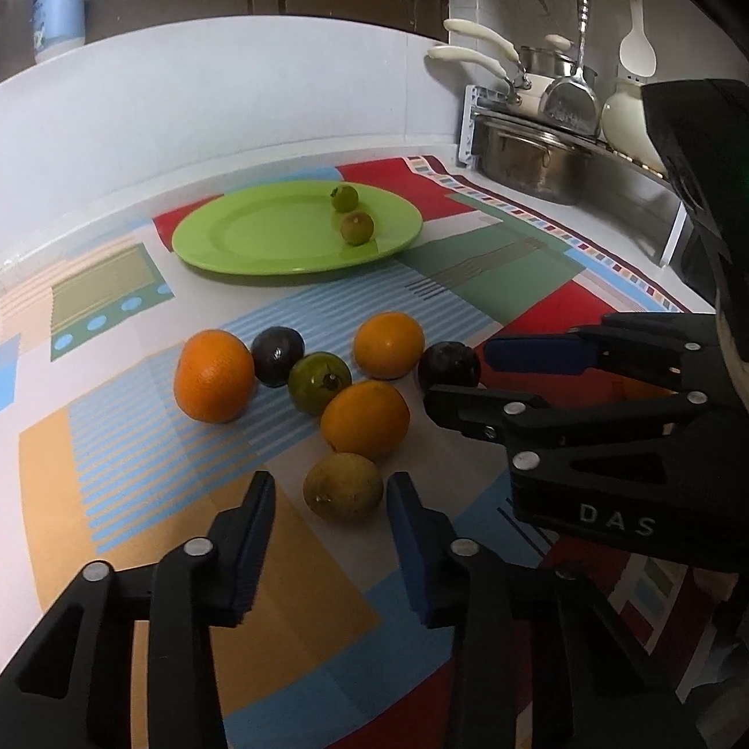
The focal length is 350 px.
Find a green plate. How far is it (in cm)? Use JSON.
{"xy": [282, 227], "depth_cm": 29.5}
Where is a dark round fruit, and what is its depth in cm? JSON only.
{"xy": [278, 347], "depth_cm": 15.9}
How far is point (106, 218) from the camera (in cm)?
28.5
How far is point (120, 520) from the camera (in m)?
0.125
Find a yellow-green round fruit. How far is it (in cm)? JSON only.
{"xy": [342, 487], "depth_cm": 11.4}
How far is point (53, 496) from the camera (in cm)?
12.9
